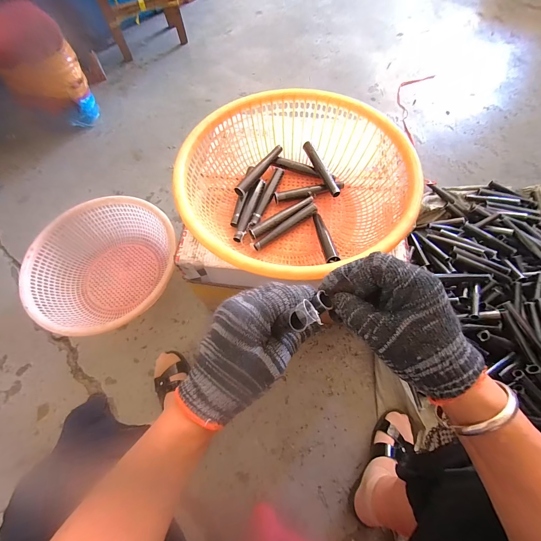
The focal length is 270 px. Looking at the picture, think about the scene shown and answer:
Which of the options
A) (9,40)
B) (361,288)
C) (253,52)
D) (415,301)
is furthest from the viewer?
(253,52)

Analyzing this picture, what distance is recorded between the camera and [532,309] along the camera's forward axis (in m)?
0.673

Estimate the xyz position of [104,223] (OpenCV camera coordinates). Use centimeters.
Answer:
(-52.5, -14.8, 85.6)

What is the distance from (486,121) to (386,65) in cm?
49.0

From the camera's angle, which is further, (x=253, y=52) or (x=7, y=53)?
(x=253, y=52)

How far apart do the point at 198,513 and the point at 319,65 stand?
1.633 m

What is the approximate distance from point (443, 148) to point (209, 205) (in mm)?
972

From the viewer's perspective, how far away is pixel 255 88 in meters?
1.165

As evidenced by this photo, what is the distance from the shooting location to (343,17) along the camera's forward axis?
1385mm

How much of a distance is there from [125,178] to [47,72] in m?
0.416

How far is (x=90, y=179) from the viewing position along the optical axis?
3.265 feet

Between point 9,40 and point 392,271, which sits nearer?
point 392,271

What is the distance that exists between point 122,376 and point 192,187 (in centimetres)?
55.7

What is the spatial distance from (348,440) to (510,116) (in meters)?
1.317

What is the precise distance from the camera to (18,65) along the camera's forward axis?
90.9cm

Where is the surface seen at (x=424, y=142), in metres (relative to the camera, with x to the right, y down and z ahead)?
(0.589, -0.490, 1.033)

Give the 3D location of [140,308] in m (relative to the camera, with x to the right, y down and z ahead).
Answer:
(-0.330, 0.097, 0.685)

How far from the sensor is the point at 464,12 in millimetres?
1368

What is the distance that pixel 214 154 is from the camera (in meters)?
0.544

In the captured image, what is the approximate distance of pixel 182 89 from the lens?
3.892 ft

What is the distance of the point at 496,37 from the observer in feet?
4.217

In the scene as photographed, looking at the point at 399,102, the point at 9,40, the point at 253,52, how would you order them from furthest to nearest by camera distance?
1. the point at 253,52
2. the point at 399,102
3. the point at 9,40
